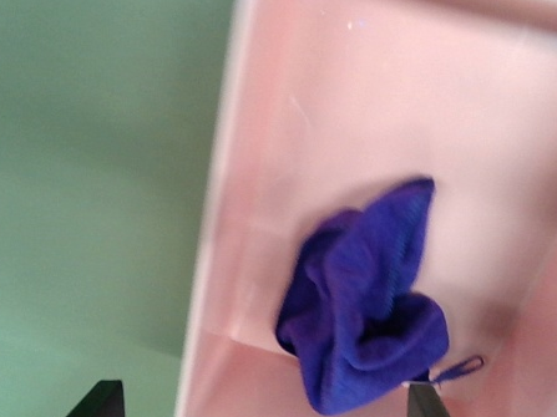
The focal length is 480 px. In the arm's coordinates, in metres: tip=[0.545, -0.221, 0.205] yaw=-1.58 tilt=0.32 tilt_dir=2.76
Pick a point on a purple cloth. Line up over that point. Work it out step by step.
Purple cloth: pixel (363, 334)
Spot straight below the gripper: (317, 190)
Offset right in the picture ≈ 0.035 m
Offset up in the picture ≈ -0.082 m
Picture right, in the arm's axes = (cos(yaw), sin(yaw)) = (cos(-1.58), sin(-1.58)) = (-0.009, -1.000)
Picture up, in the arm's axes = (-sin(yaw), cos(yaw)) = (1.000, -0.009)
Move = offset right × picture right + offset up × picture up = 0.035 × (-0.009, -1.000) + (-0.082) × (1.000, -0.009) = (-0.082, -0.034) m
Target = tip + move = (0.545, -0.221) + (-0.082, -0.034) = (0.463, -0.255) m
Distance to move = √((-0.082)² + (-0.034)²) = 0.089 m
Lined up to begin with (within 0.02 m)? 0.089 ≥ 0.02, so no
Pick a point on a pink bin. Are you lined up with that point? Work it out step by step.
Pink bin: pixel (390, 61)
Spot straight below the gripper: (317, 190)
Offset right in the picture ≈ 0.046 m
Offset up in the picture ≈ 0.089 m
Picture right, in the arm's axes = (cos(yaw), sin(yaw)) = (cos(-1.58), sin(-1.58)) = (-0.009, -1.000)
Picture up, in the arm's axes = (-sin(yaw), cos(yaw)) = (1.000, -0.009)
Move = offset right × picture right + offset up × picture up = 0.046 × (-0.009, -1.000) + 0.089 × (1.000, -0.009) = (0.089, -0.047) m
Target = tip + move = (0.545, -0.221) + (0.089, -0.047) = (0.634, -0.268) m
Distance to move = √(0.089² + (-0.047)²) = 0.101 m
Lined up (within 0.02 m)? 0.101 ≥ 0.02, so no
